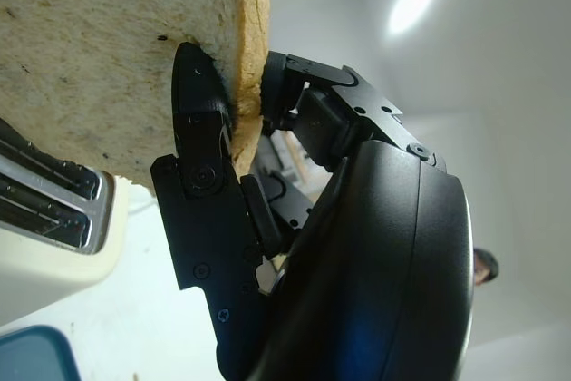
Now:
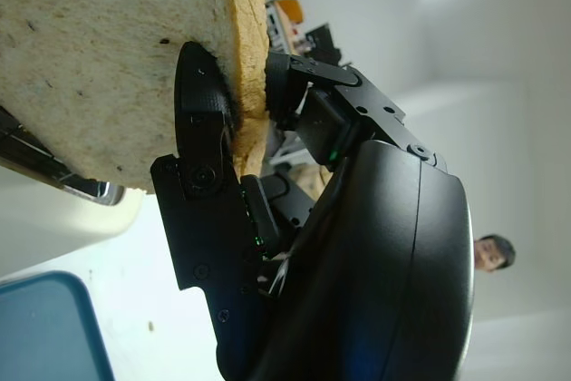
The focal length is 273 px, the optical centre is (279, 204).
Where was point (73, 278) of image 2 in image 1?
[55, 332]
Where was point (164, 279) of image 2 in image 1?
[149, 322]
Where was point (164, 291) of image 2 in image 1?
[150, 336]
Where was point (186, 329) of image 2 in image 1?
[172, 378]
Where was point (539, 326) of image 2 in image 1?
[534, 343]
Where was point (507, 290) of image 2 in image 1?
[497, 309]
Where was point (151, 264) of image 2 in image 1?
[135, 311]
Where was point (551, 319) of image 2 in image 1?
[544, 335]
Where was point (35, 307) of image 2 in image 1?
[18, 363]
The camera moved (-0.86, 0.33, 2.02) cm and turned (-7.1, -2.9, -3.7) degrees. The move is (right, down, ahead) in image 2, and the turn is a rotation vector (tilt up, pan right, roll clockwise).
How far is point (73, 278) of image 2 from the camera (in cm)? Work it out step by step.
Match in image 1: (55, 332)
Lens distortion: small
Without the rotation = (55, 332) rotated by (7.1, 2.9, 3.7) degrees = (80, 276)
Disparity in x = 80 - 73 = 7 px, too small to triangulate
Depth by eye ~ 28.8 cm
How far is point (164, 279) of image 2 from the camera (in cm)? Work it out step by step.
Match in image 1: (149, 322)
Lens distortion: small
Without the rotation = (149, 322) rotated by (7.1, 2.9, 3.7) degrees = (165, 274)
Disparity in y = 274 - 279 = -5 px, too small to triangulate
Depth by eye ~ 42.1 cm
